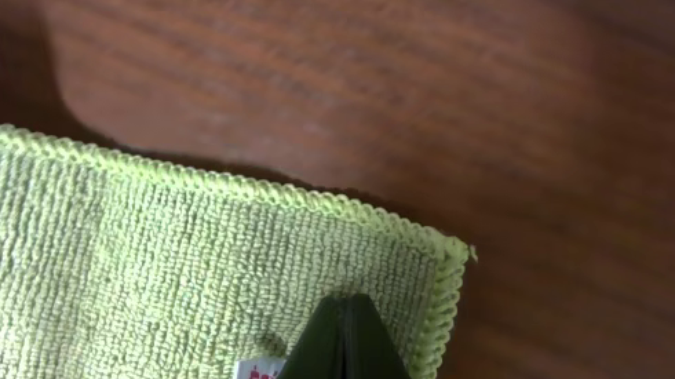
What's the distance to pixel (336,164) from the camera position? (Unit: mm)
101 mm
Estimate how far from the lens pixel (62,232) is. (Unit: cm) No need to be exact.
10 cm
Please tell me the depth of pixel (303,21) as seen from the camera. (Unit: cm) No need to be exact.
10 cm
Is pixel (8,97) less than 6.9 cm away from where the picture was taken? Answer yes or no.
no
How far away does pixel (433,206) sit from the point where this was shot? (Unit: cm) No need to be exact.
10 cm
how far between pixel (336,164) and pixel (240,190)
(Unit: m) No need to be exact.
0.02 m
